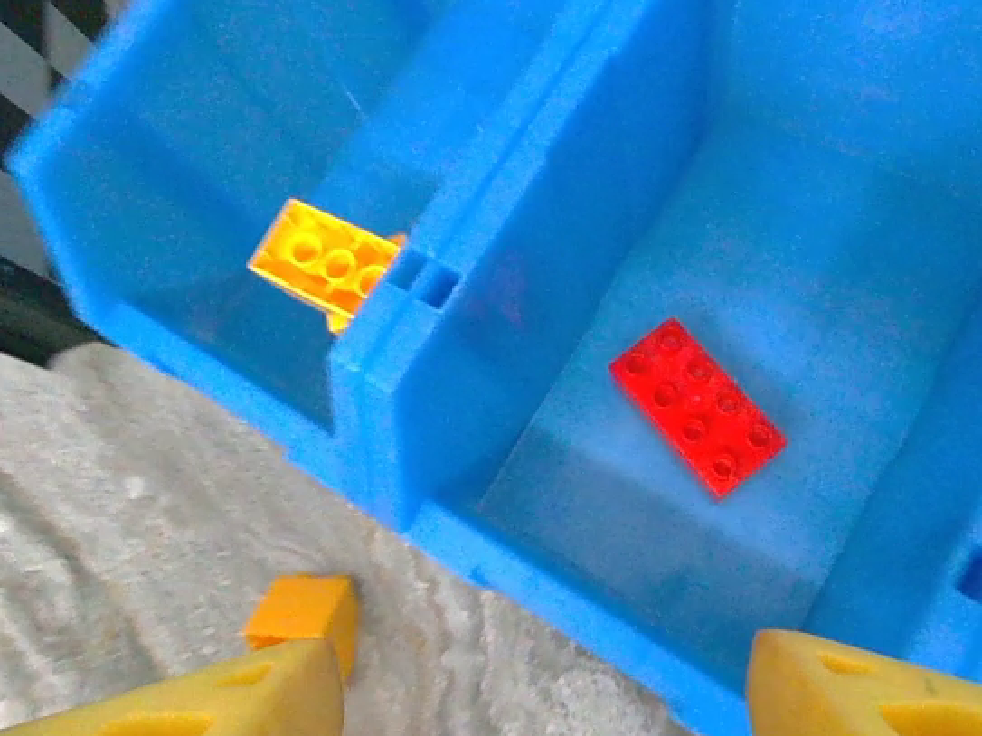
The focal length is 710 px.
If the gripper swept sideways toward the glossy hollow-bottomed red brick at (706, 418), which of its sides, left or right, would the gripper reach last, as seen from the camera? Right.
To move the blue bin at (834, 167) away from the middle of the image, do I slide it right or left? Right.
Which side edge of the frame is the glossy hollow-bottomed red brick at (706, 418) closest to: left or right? Right.
